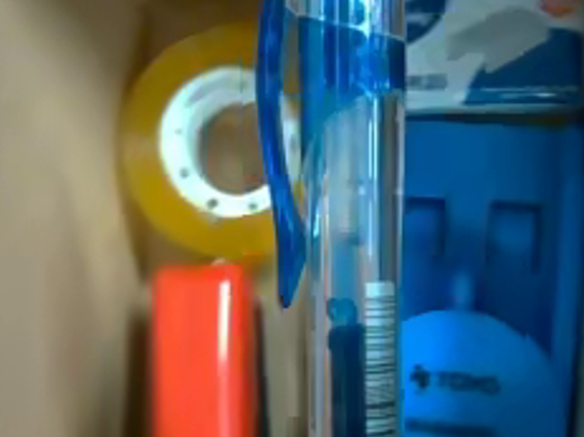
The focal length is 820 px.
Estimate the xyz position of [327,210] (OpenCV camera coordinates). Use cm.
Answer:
(0.4, -0.1, 8.4)

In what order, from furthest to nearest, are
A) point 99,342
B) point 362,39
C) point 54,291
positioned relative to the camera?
1. point 99,342
2. point 54,291
3. point 362,39

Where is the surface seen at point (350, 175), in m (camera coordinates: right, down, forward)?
(0.006, -0.004, 0.082)

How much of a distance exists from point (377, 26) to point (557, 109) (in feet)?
0.396

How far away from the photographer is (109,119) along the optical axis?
0.685 ft

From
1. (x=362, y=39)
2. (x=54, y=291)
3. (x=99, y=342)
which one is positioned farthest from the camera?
(x=99, y=342)

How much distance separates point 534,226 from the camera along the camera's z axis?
0.611 feet

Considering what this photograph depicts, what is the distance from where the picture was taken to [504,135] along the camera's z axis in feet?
0.633

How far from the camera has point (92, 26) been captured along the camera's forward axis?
0.200 metres

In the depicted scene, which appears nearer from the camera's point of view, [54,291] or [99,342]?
[54,291]

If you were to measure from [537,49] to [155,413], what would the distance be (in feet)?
0.398

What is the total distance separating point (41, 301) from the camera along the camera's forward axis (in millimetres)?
177

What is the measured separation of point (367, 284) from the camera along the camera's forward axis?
0.270 feet

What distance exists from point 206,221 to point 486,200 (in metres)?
0.068

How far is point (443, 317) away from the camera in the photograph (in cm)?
18.2

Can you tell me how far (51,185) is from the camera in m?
0.182

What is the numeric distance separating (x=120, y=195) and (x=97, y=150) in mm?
15

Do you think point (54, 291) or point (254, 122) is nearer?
point (54, 291)

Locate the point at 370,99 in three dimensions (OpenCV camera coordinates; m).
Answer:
(0.008, -0.012, 0.082)

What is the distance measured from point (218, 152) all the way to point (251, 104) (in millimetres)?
15

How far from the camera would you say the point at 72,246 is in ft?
0.624

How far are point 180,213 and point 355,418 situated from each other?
0.129m

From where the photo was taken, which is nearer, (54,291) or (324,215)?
(324,215)
